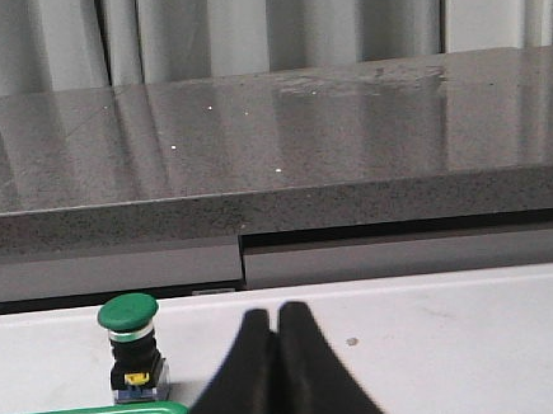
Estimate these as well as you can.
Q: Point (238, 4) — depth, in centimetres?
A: 108.5 centimetres
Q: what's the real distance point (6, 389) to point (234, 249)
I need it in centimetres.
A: 20.9 centimetres
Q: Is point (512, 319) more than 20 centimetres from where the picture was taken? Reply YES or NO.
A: YES
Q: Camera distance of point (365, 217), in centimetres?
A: 53.9 centimetres
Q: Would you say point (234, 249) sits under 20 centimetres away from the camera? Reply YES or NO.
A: NO
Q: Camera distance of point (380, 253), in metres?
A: 0.568 metres
